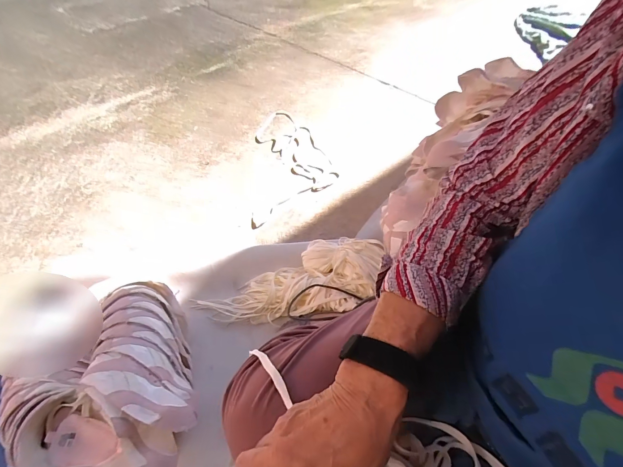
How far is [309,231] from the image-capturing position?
0.937 meters

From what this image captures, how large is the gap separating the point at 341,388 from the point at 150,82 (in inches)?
81.75

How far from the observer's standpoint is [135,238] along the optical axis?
985mm

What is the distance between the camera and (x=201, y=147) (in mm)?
1268

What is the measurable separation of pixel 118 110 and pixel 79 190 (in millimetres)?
611

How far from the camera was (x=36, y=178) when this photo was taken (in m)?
1.215

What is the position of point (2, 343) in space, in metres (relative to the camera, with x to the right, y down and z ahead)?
(-0.629, 0.224, 0.634)

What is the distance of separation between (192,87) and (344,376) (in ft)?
6.074

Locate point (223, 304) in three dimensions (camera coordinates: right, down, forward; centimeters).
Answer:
(-21.9, 17.7, 77.2)

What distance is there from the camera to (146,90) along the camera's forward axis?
171.4 cm

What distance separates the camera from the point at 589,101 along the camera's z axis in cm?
17.4

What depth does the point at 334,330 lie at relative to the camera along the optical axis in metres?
0.349

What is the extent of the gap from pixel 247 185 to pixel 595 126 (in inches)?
37.55

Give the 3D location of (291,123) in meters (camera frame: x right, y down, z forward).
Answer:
(-0.085, -0.471, 1.333)

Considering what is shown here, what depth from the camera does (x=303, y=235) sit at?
3.056 feet

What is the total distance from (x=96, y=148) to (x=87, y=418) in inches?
45.62

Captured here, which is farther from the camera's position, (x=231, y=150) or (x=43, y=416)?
(x=231, y=150)

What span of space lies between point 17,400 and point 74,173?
94.4cm

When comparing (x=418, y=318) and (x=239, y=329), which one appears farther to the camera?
(x=239, y=329)

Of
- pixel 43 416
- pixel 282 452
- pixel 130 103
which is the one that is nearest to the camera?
pixel 282 452

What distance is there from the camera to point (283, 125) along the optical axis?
132.0cm

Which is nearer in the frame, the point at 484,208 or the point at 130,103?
the point at 484,208

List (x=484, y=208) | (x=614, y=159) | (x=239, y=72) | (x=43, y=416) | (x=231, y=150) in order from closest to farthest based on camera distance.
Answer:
1. (x=614, y=159)
2. (x=484, y=208)
3. (x=43, y=416)
4. (x=231, y=150)
5. (x=239, y=72)
